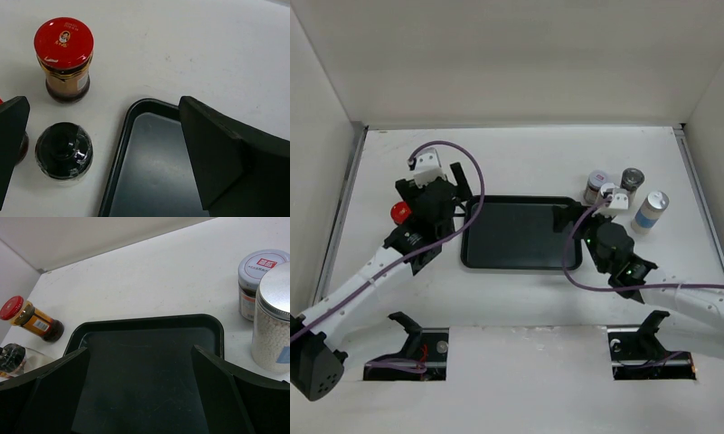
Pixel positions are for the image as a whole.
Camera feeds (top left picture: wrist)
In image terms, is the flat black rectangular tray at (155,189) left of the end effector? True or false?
false
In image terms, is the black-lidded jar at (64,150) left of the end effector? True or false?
true
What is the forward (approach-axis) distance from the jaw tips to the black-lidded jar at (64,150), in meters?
about 0.017m
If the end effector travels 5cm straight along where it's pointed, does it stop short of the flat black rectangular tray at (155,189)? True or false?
false
